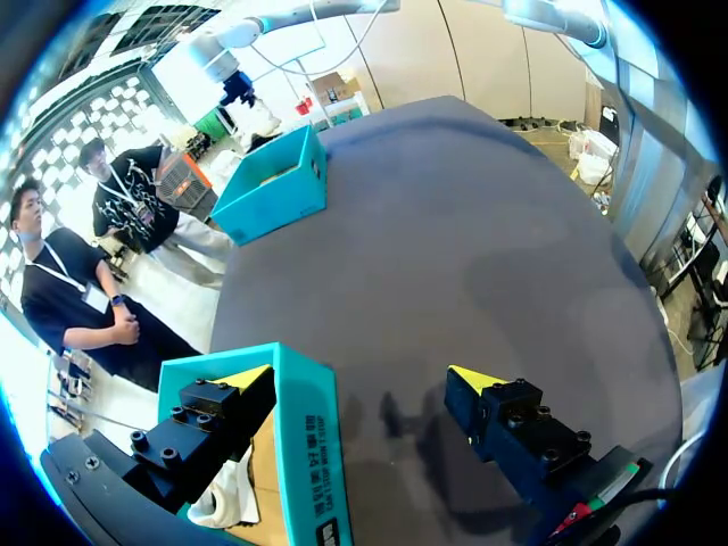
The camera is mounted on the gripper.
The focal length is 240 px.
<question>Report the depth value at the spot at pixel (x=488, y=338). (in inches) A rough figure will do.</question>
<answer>The depth is 12 in.</answer>
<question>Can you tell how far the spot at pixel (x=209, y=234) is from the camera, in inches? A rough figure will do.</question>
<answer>Approximately 53 in.</answer>
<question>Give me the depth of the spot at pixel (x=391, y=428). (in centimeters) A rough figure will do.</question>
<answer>Somewhere near 29 cm.</answer>
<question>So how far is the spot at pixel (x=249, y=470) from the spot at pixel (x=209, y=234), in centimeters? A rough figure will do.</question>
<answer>My estimate is 145 cm.</answer>
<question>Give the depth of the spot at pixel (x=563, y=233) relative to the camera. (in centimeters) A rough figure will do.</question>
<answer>Looks like 34 cm.</answer>
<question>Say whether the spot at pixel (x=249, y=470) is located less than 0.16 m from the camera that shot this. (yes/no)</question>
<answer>No.</answer>
